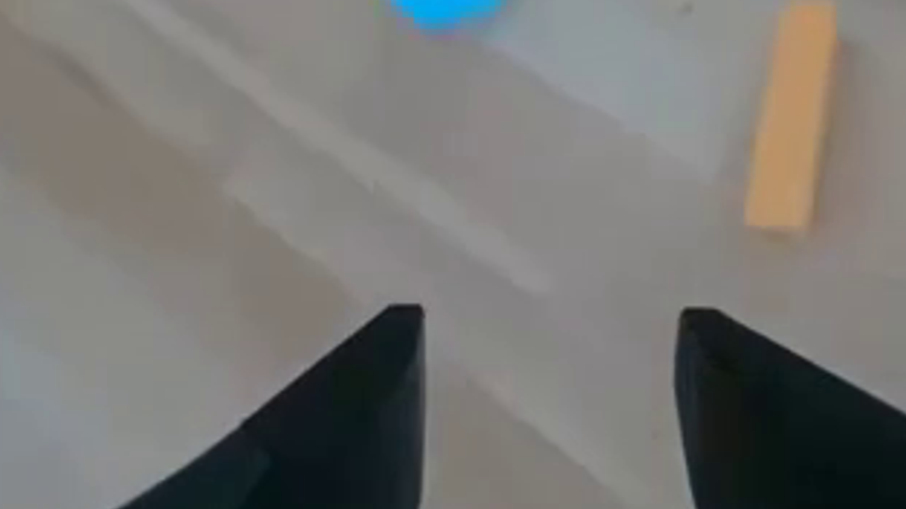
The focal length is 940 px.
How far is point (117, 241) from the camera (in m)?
0.370
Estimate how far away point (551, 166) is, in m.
0.306
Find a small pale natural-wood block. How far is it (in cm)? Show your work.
Location: (791, 134)
Opposite edges: (776, 228), (811, 0)
Apparent span = sqrt((811 - 776)**2 + (228 - 0)**2) = 231 px
True span ~ 6.3 cm
Depth = focal length * true span / apparent span = 940 * 6.3 / 231 = 25.6 cm
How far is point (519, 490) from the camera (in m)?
0.293
